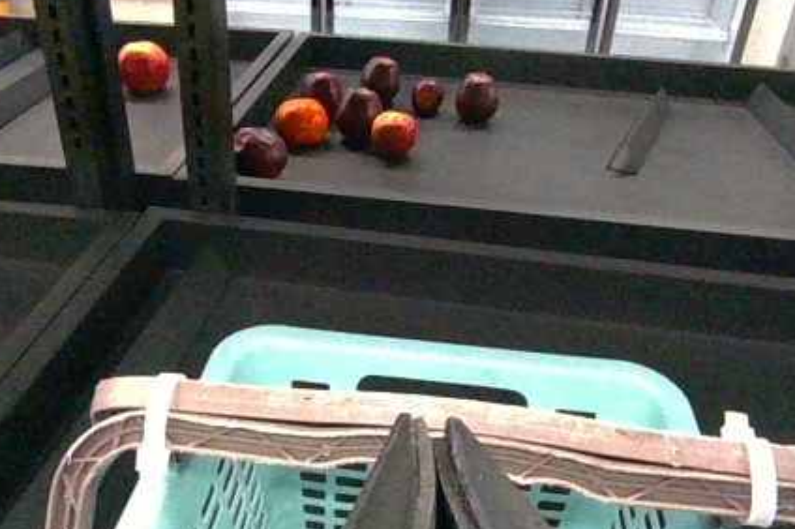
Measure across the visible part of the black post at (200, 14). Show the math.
True size ~ 5.1 cm
Endpoints: (175, 17), (225, 13)
Size in the image = sqrt((225 - 175)**2 + (17 - 13)**2) = 50 px
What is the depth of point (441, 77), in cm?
158.7
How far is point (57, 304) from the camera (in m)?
0.72
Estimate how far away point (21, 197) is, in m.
0.98
